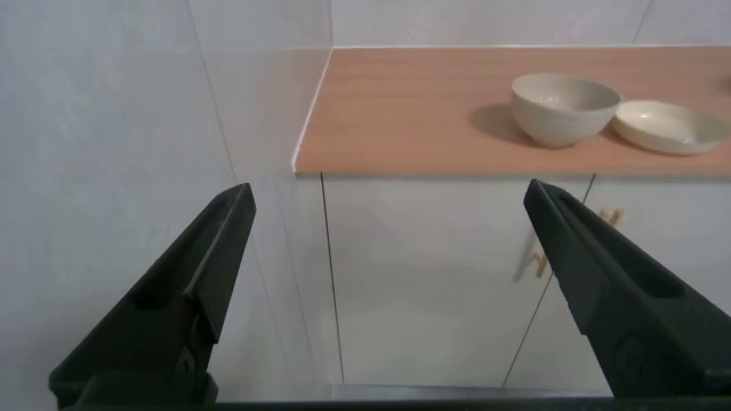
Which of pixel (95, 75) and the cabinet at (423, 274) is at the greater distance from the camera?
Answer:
cabinet at (423, 274)
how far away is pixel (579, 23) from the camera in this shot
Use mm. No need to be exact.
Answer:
919
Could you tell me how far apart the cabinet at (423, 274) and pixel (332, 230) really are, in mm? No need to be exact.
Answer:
188
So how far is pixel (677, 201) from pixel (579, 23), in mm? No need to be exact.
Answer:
588
